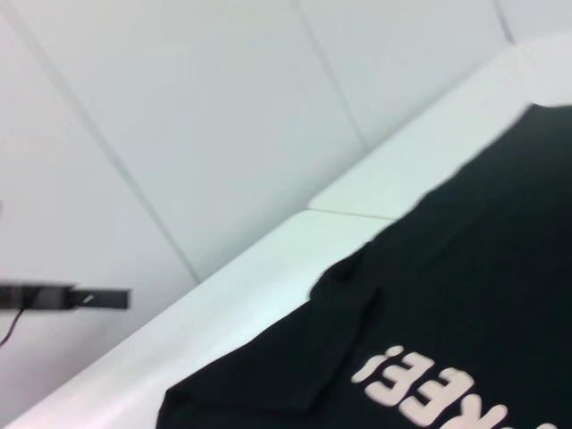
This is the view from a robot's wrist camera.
whats closer to the camera the surface at (122, 66) or the surface at (474, 191)
A) the surface at (474, 191)
B) the surface at (122, 66)
A)
Out of the surface at (120, 145) and the surface at (485, 226), which one is the farther away?
A) the surface at (485, 226)
B) the surface at (120, 145)
B)
Checking: how far is the surface at (295, 272) from my camera right now?
A) 164.5 cm
B) 47.4 cm
C) 108.6 cm
D) 71.8 cm
D)
Measure how far the surface at (120, 145) and the surface at (122, 66) are from each other.
A) 8.0 cm
B) 5.4 cm
C) 11.8 cm
C)
What's the distance between the surface at (409, 28) and the surface at (485, 226)?
A) 57.7 cm
B) 30.1 cm
A)
What's the straight distance from the surface at (295, 272) over to the surface at (474, 191)?
A) 94.1 cm
B) 12.6 cm
C) 24.7 cm
D) 48.2 cm
C)
distance camera the surface at (409, 28)
A) 172.4 cm
B) 102.8 cm
C) 61.3 cm
B)
Report the depth value at the surface at (237, 67).
A) 89.8 cm
B) 13.3 cm
C) 47.5 cm
D) 25.1 cm
A)
